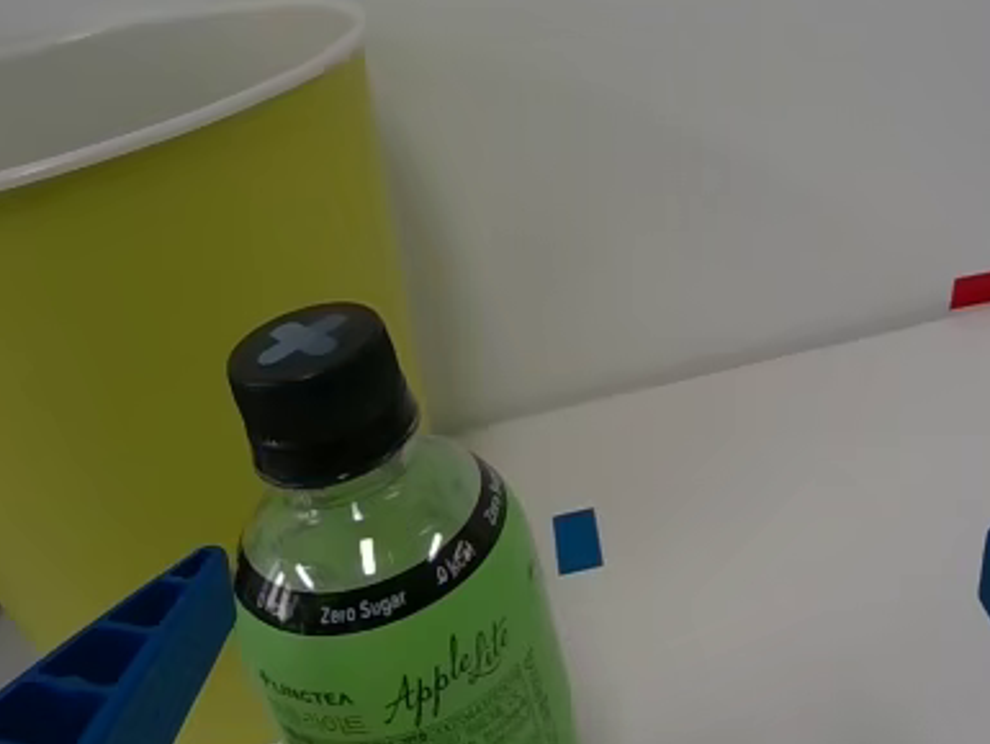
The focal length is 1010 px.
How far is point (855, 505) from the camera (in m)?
0.424
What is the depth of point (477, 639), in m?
0.191
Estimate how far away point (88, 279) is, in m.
0.262
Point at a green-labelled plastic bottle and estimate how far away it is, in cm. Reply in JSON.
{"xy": [405, 634], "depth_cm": 18.3}
